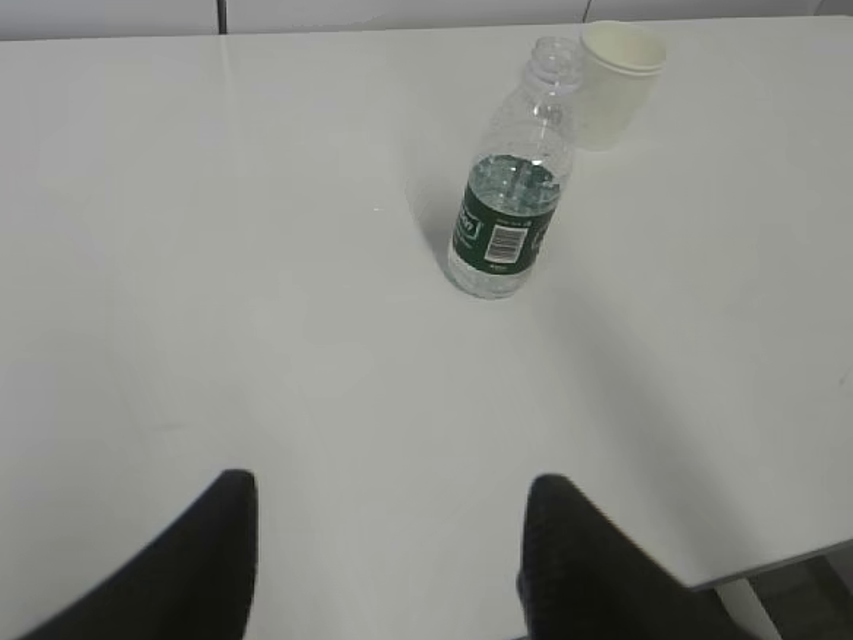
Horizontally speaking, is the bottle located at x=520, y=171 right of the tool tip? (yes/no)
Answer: yes
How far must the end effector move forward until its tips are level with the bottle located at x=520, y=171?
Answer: Around 28.8 cm to go.
